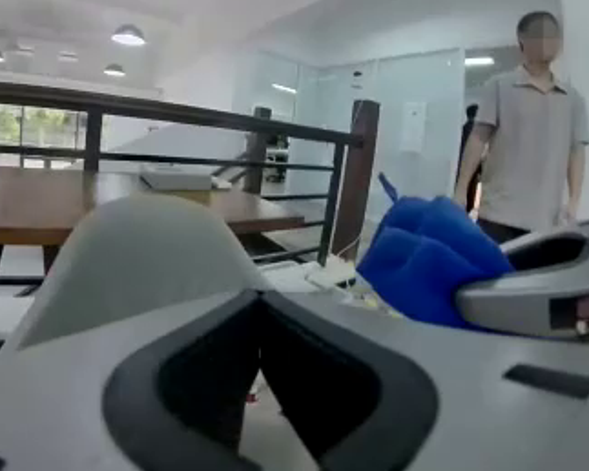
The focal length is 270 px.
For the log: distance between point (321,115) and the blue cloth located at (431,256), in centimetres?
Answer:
I get 456.3 cm.
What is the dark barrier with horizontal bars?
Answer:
It is a railing.
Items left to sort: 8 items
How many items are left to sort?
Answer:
There are 8 items left to sort.
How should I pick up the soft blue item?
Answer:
Pinch a fold gently and lift.
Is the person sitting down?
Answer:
No, the person is standing.
